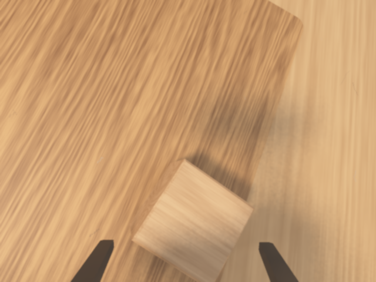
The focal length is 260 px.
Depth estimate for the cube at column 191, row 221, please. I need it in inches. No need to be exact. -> In this image, the depth of the cube at column 191, row 221 is roughly 5 in.
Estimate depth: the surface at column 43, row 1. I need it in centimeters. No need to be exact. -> Seen from the camera, the surface at column 43, row 1 lies at a depth of 17 cm.
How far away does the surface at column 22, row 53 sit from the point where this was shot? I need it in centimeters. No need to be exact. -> The surface at column 22, row 53 lies at roughly 16 cm from the camera.
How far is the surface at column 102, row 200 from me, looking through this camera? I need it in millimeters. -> The surface at column 102, row 200 appears at a camera distance of 159 mm.
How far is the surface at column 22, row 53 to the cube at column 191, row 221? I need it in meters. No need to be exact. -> The estimated distance from the cube at column 191, row 221 to the surface at column 22, row 53 is 0.14 m.
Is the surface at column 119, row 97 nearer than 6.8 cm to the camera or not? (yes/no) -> no
